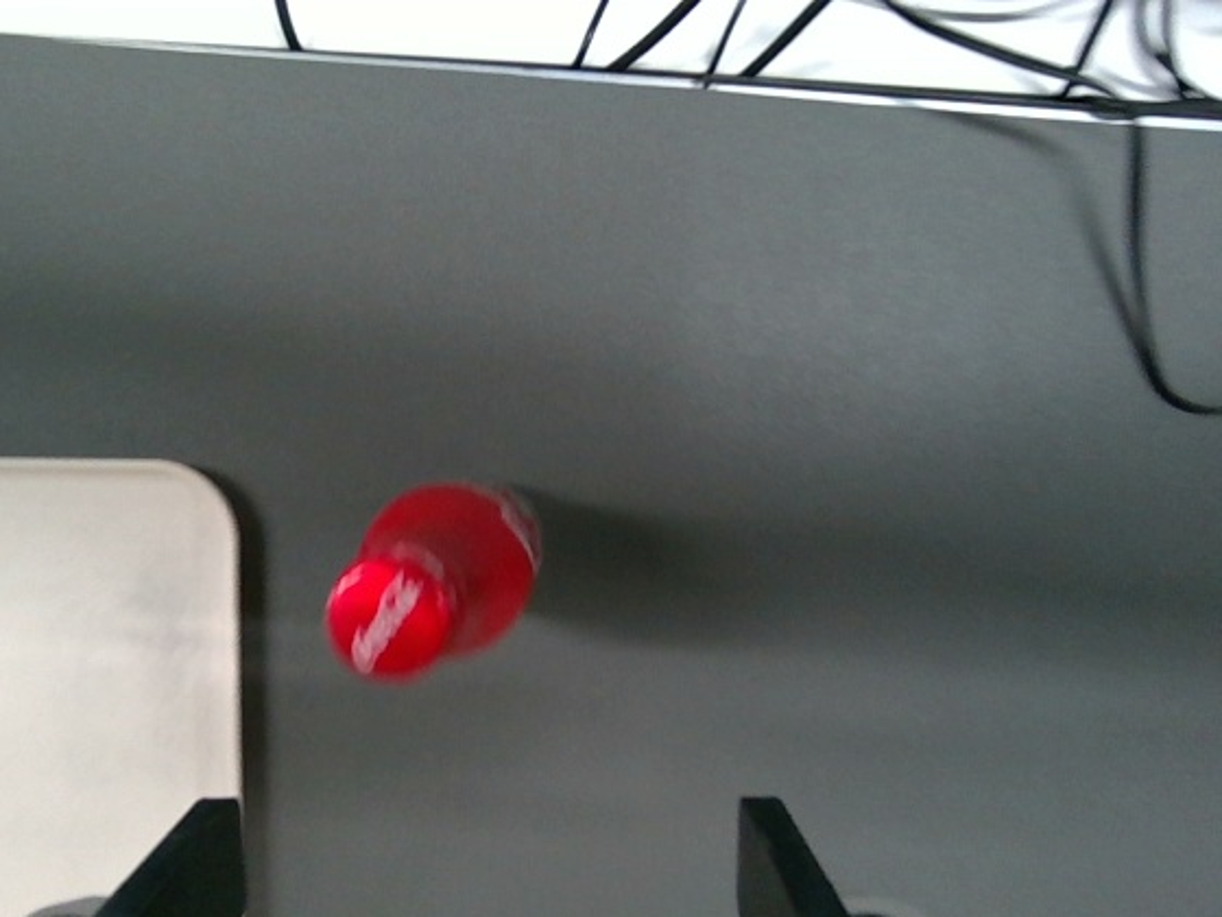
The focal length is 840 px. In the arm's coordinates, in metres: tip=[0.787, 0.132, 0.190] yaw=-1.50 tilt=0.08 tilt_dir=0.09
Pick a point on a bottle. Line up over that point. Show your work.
Bottle: at (439, 579)
Spot straight below the gripper: (513, 633)
Error right in the picture ~ -0.012 m
Error up in the picture ~ 0.039 m
Picture right, in the arm's axes = (cos(yaw), sin(yaw)) = (cos(-1.50), sin(-1.50)) = (0.071, -0.997)
Picture up, in the arm's axes = (-sin(yaw), cos(yaw)) = (0.997, 0.071)
Move = error right * picture right + error up * picture up = -0.012 * (0.071, -0.997) + 0.039 * (0.997, 0.071) = (0.038, 0.015) m
Goal = tip + move = (0.787, 0.132) + (0.038, 0.015) = (0.825, 0.147) m
Length of the move = sqrt(0.038**2 + 0.015**2) = 0.041 m
Lined up to begin with (within 0.02 m)? 0.041 >= 0.02, so no
